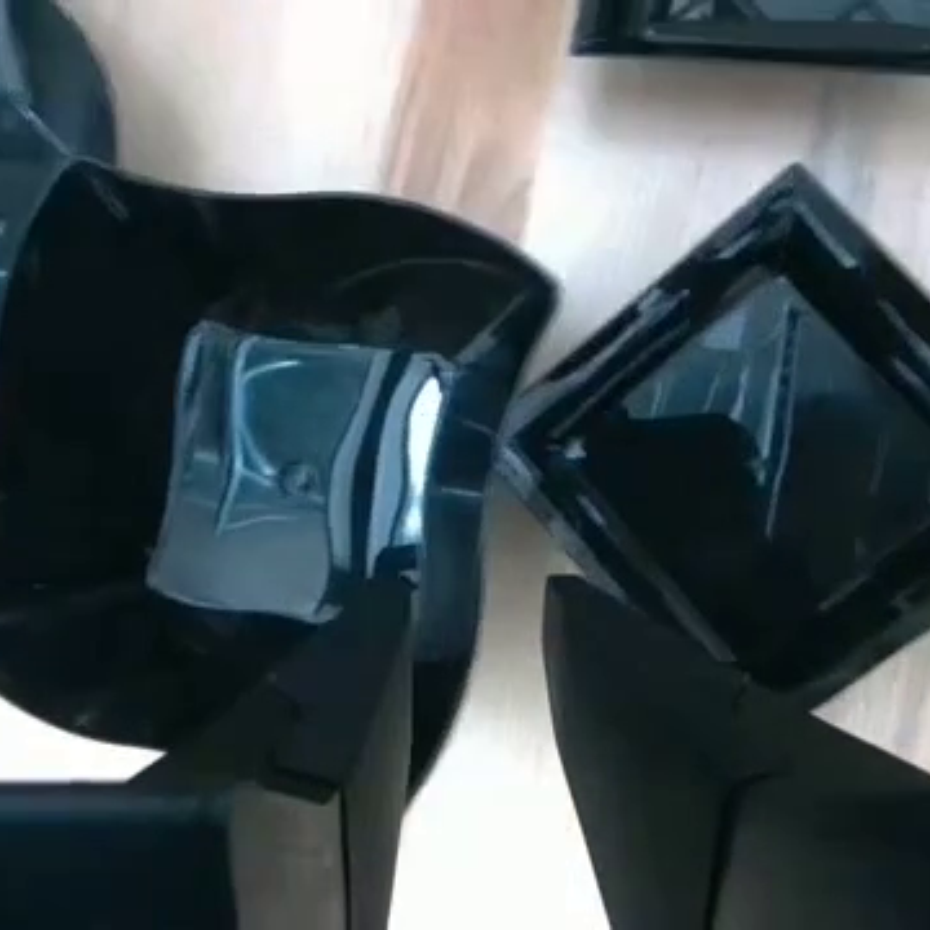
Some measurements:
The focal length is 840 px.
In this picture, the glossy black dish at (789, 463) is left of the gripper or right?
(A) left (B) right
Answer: (B) right
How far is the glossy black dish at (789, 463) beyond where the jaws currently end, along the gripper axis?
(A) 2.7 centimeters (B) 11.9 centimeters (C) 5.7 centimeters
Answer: (A) 2.7 centimeters
